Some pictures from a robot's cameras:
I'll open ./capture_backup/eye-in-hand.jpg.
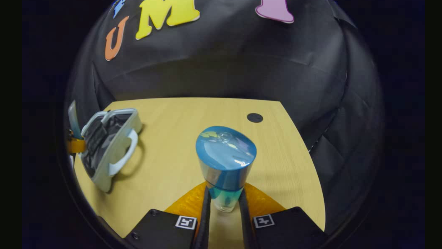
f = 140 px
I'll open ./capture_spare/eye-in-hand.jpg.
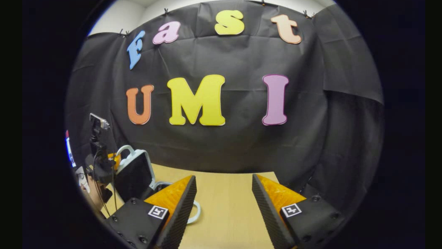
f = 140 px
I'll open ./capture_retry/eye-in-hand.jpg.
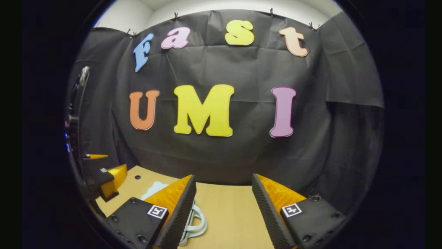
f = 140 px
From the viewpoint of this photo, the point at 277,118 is 69.9 cm away.
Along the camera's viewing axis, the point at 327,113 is 72.0 cm out.
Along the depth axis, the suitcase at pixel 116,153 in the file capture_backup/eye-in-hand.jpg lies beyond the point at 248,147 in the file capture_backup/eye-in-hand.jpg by 19.5 cm.
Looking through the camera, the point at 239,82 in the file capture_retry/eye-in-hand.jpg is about 72.5 cm away.
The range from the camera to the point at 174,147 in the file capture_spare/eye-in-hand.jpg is 86.8 cm.
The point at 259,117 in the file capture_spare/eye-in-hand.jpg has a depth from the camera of 72.3 cm.
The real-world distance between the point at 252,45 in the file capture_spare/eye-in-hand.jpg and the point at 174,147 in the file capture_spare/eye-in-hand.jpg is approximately 91.6 cm.
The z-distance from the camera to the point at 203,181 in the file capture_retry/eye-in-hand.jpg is 81.7 cm.
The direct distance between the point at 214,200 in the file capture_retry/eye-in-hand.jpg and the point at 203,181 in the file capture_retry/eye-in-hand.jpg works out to 21.1 cm.
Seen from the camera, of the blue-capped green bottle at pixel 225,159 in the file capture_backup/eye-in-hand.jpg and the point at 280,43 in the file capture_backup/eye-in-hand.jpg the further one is the point at 280,43 in the file capture_backup/eye-in-hand.jpg.
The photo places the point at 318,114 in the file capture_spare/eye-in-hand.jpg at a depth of 72.2 cm.
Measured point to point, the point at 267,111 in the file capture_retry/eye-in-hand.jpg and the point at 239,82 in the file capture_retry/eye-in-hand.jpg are 25.1 cm apart.
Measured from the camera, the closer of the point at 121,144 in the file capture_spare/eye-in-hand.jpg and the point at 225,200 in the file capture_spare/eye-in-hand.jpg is the point at 225,200 in the file capture_spare/eye-in-hand.jpg.
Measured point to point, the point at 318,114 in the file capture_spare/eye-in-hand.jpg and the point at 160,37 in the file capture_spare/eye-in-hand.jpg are 132.7 cm apart.
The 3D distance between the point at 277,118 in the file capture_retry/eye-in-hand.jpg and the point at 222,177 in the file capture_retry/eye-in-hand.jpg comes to 53.4 cm.
